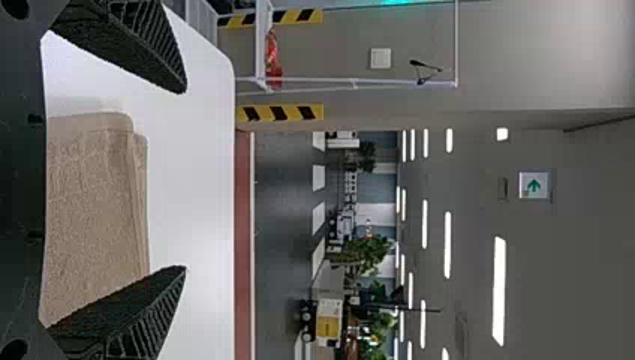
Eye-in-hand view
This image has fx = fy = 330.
Query: Where along the depth axis is pixel (490, 299), counting from the camera, in cm?
Result: 421 cm.
Query: For this image, is pixel (509, 314) less than 190 cm away from the camera? Answer yes or no.
Result: No.
Query: Tell me the distance from the viewpoint to pixel (625, 227). Use cm.
Result: 206 cm.
Query: distance camera pixel (86, 135)
Use cm.
Result: 31 cm.
Query: Tell me the distance from the camera to pixel (262, 230). Use cm.
Result: 355 cm.
Query: Which object, pixel (273, 116) or pixel (544, 162), has more distance to the camera?
Result: Pixel (544, 162).
Query: Tell me the distance between pixel (86, 135) and pixel (273, 116). Use cm.
Result: 192 cm.
